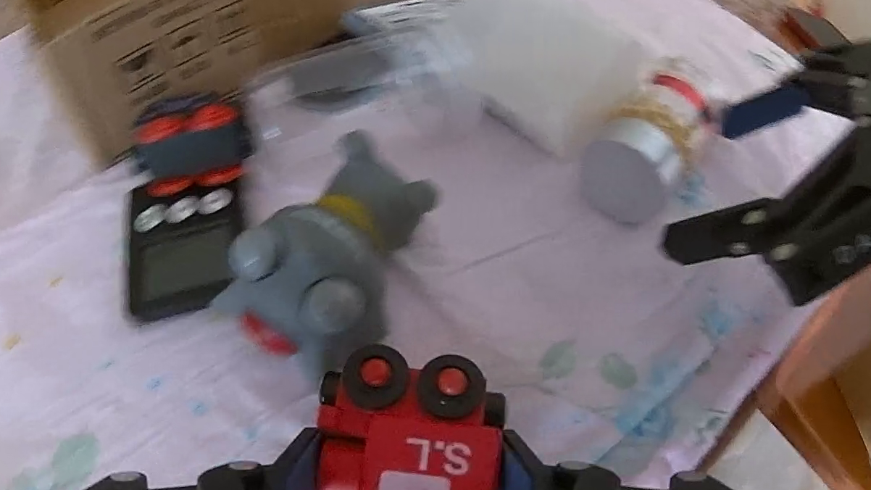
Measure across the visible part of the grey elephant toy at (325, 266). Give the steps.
Real span: about 7.1 cm
Edges: (264, 348), (396, 172)
Span in the image = sqrt((396 - 264)^2 + (348 - 172)^2) = 220 px
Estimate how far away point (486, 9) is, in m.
0.221
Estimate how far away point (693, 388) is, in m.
0.176
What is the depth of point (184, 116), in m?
0.193
